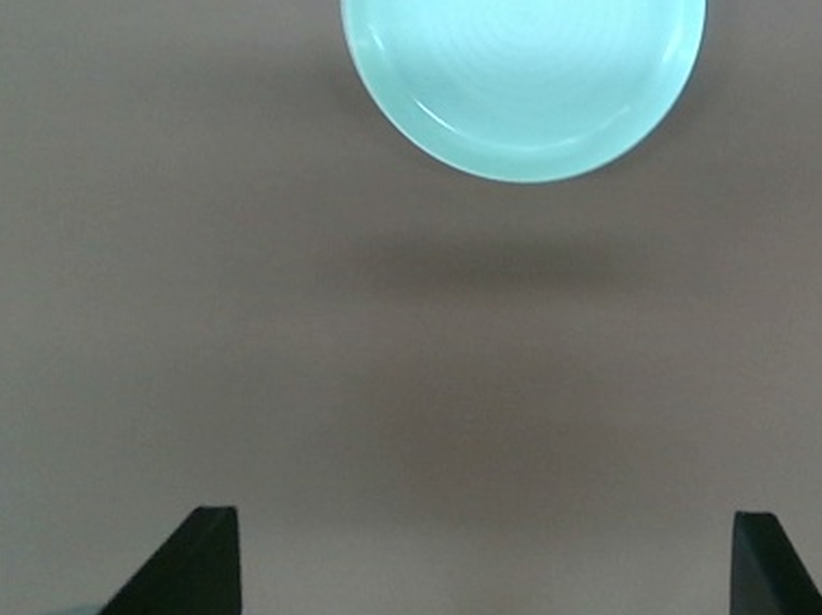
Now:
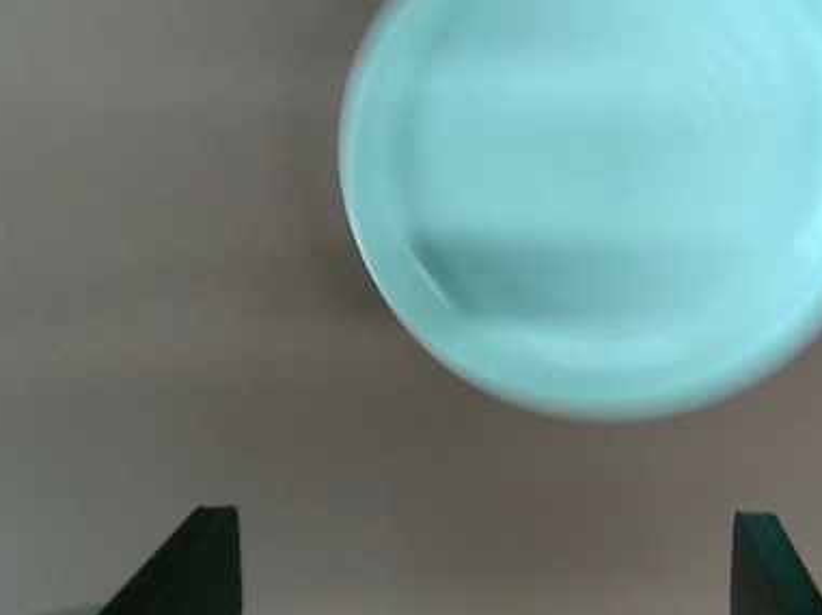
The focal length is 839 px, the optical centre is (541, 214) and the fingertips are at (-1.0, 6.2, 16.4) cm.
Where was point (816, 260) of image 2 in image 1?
[674, 74]
